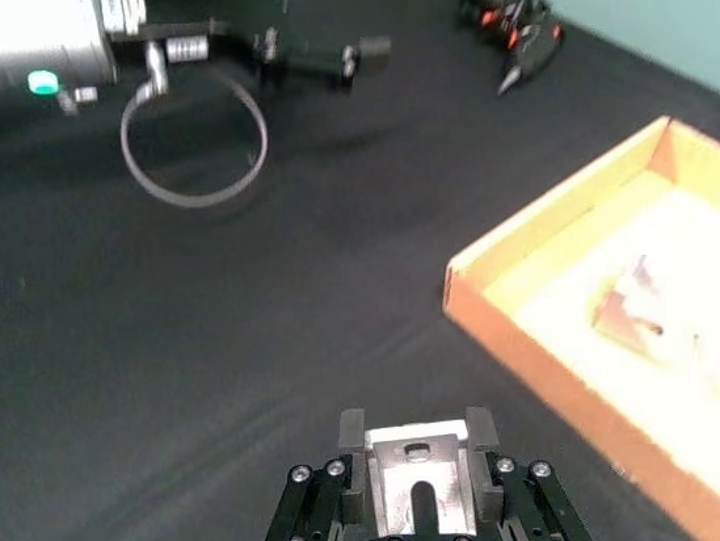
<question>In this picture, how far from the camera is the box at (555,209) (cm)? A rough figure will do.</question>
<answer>30 centimetres</answer>
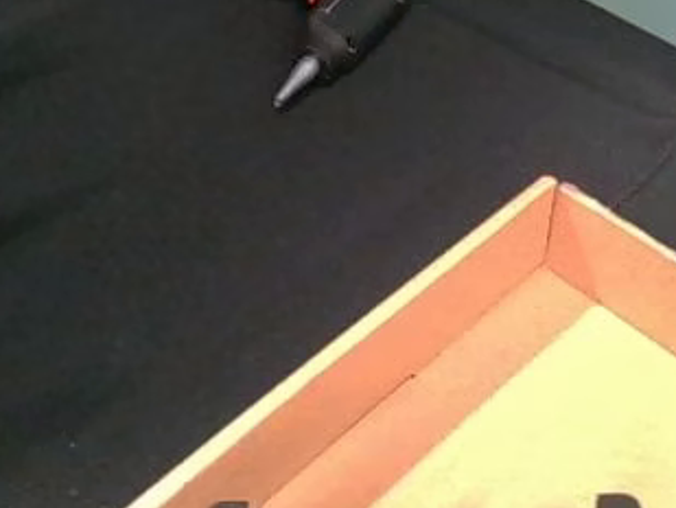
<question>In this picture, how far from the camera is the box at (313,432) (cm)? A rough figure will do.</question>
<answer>25 centimetres</answer>
